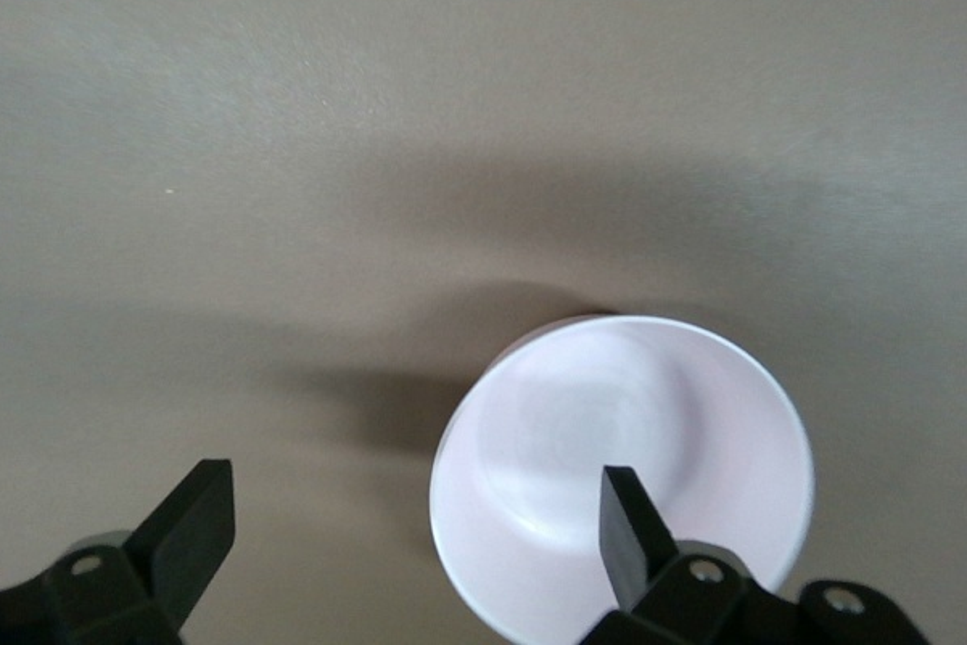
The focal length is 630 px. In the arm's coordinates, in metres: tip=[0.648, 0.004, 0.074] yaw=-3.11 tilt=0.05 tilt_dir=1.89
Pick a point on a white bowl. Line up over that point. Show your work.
White bowl: at (657, 396)
Where the gripper would land: (426, 409)
Offset right in the picture ≈ 0.082 m
Offset up in the picture ≈ 0.006 m
Picture right, in the arm's axes = (cos(yaw), sin(yaw)) = (cos(-3.11), sin(-3.11)) = (-1.000, -0.032)
Picture up, in the arm's axes = (-sin(yaw), cos(yaw)) = (0.032, -1.000)
Move = offset right · picture right + offset up · picture up = 0.082 · (-1.000, -0.032) + 0.006 · (0.032, -1.000) = (-0.082, -0.009) m
New position = tip + move = (0.648, 0.004) + (-0.082, -0.009) = (0.566, -0.005) m
Length of the move = √((-0.082)² + (-0.009)²) = 0.082 m
Lined up to begin with (within 0.02 m)? 0.082 ≥ 0.02, so no
